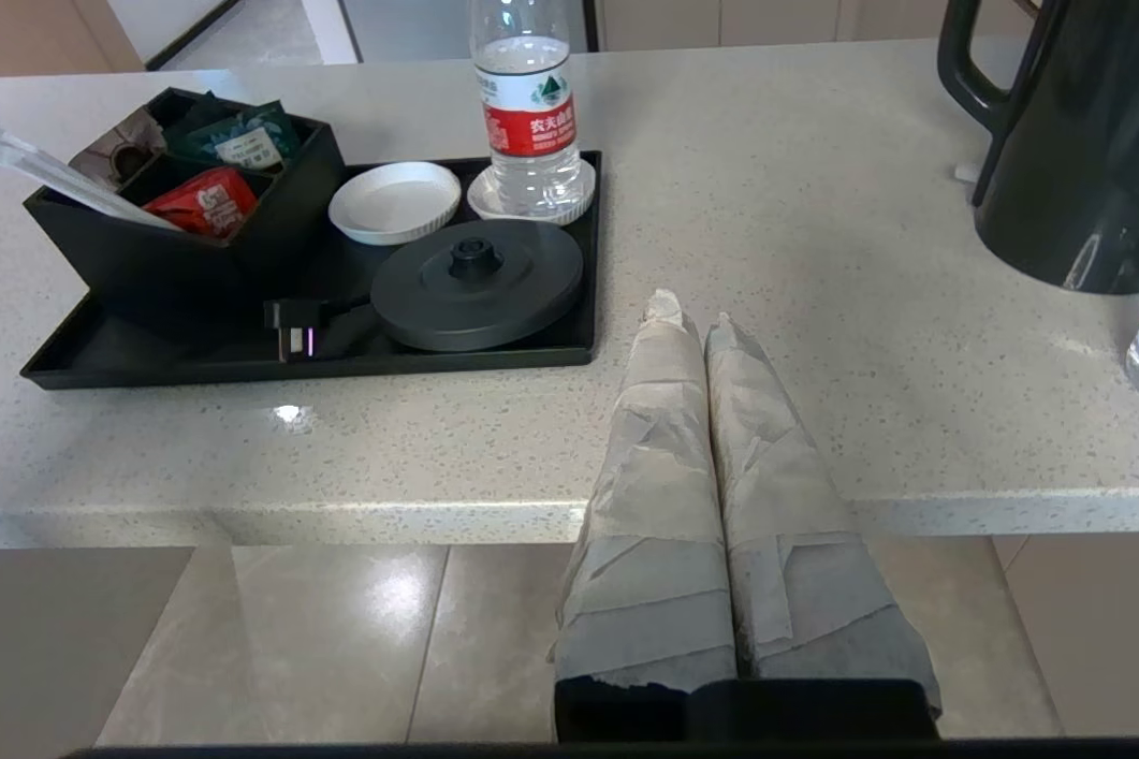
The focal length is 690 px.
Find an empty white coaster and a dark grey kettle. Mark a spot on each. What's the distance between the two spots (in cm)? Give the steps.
Empty white coaster: at (395, 201), depth ≈ 51.1 cm
Dark grey kettle: at (1111, 140), depth ≈ 37.5 cm
Offset in the image plane ≈ 44.2 cm
Depth offset = 51.1 − 37.5 = 13.6 cm
Straight-line distance = √(offset in the image plane² + depth offset²) = √(44.2² + 13.6²) = 46.2 cm
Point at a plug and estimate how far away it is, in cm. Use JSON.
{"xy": [296, 320], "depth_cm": 40.1}
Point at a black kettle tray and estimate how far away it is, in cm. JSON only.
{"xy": [220, 366], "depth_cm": 38.7}
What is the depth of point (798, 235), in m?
0.482
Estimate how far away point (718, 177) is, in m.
0.537
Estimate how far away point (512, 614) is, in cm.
119.7
